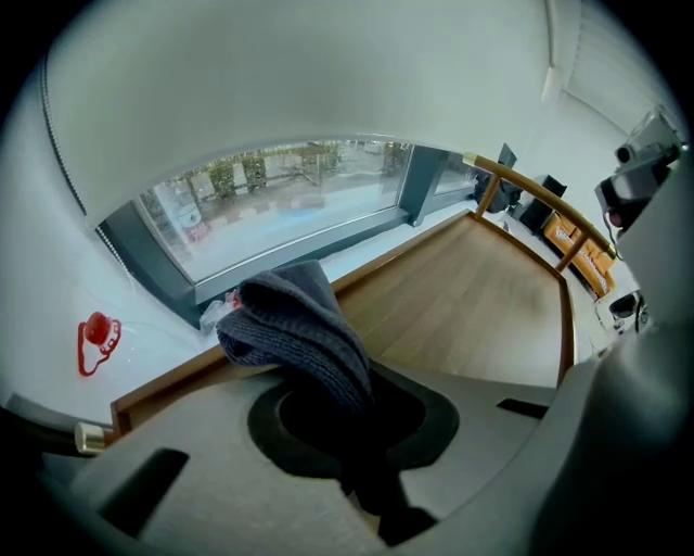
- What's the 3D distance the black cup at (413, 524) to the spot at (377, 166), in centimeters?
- No black cup visible
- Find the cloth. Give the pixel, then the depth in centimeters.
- (299, 331), 7.4 centimeters
